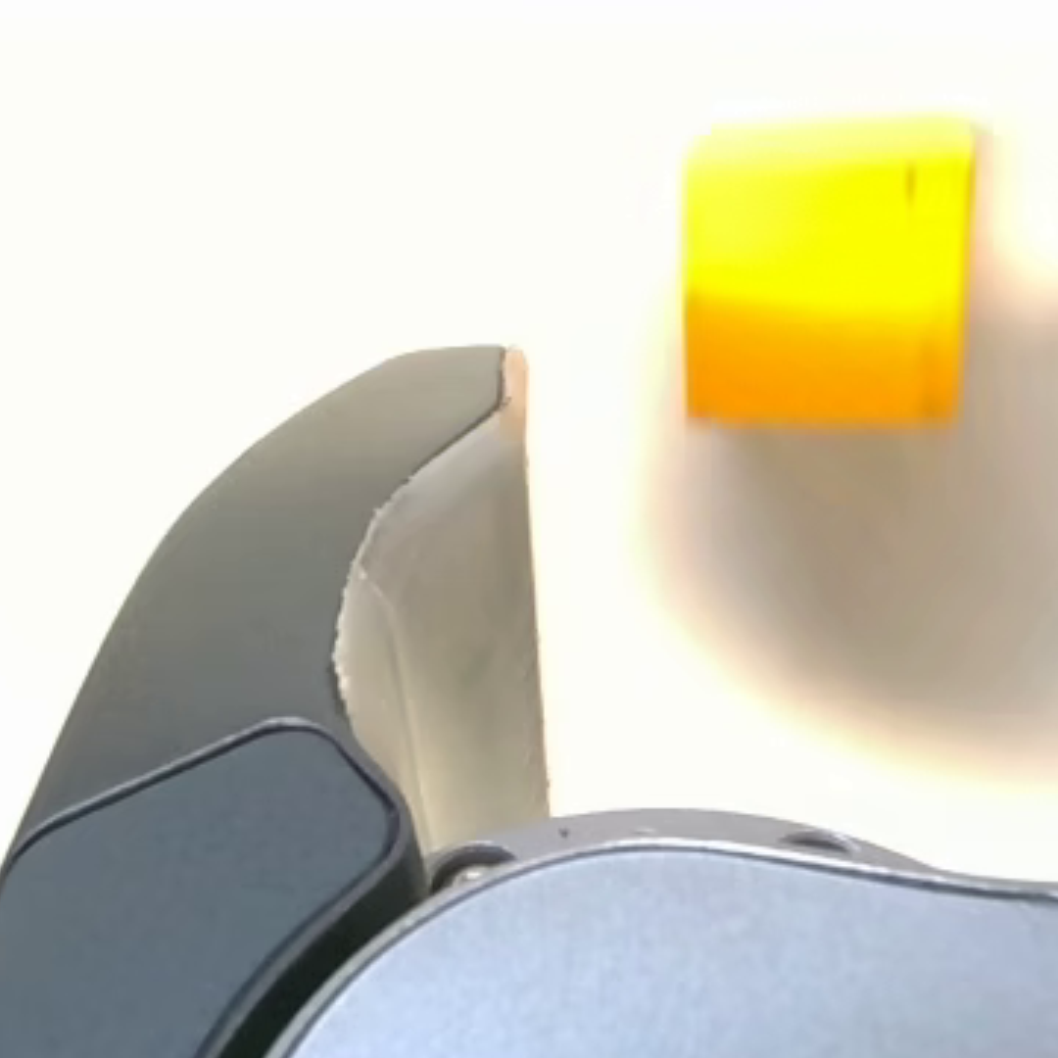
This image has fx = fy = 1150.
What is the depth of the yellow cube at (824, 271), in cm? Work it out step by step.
True span ≈ 3.9 cm
Endpoints: (686, 271), (965, 271)
Apparent span = 965 - 686 = 279 px
Distance = focal length × true span / apparent span = 1150 × 3.9 / 279 = 16.1 cm
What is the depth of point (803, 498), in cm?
22.1
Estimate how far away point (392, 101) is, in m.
0.21
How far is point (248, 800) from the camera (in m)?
0.07
